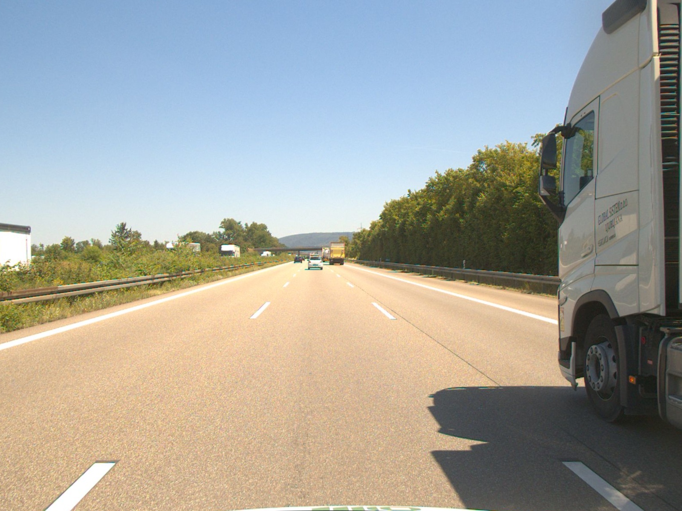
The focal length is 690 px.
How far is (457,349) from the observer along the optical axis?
11.4 metres

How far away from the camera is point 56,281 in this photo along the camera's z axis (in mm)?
19686

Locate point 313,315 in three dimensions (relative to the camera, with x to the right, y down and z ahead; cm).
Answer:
(-72, 148, 1789)

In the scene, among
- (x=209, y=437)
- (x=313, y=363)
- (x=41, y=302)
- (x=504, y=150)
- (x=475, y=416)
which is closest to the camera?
(x=209, y=437)

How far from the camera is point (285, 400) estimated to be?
7290 mm

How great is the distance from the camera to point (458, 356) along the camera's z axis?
1054 centimetres

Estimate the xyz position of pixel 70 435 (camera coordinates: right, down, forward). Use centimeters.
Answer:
(-228, 145, 577)

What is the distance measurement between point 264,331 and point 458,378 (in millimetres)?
6231

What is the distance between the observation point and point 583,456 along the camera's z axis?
5349 mm

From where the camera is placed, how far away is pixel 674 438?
5.35 m

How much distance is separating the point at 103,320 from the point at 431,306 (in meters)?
9.68

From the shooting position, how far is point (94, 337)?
41.4 ft

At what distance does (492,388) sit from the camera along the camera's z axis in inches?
319

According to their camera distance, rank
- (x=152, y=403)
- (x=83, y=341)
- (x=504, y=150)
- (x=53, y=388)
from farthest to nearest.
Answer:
(x=504, y=150), (x=83, y=341), (x=53, y=388), (x=152, y=403)

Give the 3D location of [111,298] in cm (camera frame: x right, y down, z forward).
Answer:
(-689, 123, 2051)

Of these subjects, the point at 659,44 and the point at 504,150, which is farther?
the point at 504,150

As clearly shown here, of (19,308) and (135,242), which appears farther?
(135,242)

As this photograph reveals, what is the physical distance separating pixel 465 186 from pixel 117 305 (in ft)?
137

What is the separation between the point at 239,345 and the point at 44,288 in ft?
25.8

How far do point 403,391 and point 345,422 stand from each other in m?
1.66

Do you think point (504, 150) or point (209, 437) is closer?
point (209, 437)

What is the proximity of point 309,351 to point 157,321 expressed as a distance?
6.08 m

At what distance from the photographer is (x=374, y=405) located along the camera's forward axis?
7070 mm
